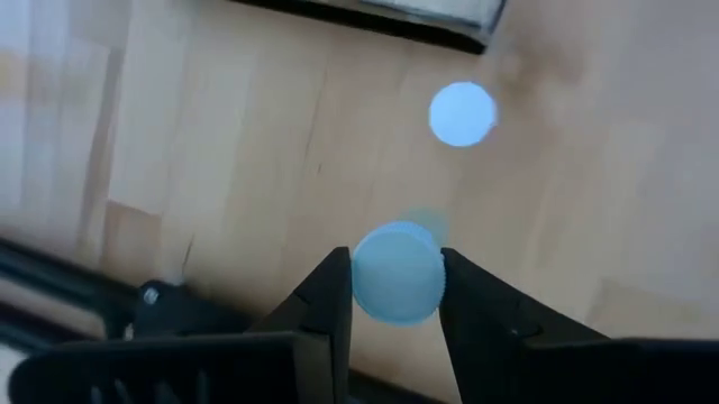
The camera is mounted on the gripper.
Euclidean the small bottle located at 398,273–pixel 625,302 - 18.4 centimeters
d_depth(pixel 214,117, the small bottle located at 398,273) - 14.8 centimeters
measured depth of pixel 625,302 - 20.4 centimeters
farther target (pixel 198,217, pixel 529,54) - pixel 198,217
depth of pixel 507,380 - 6.2 centimeters
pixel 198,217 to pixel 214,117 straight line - 7.0 centimeters
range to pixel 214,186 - 24.6 centimeters
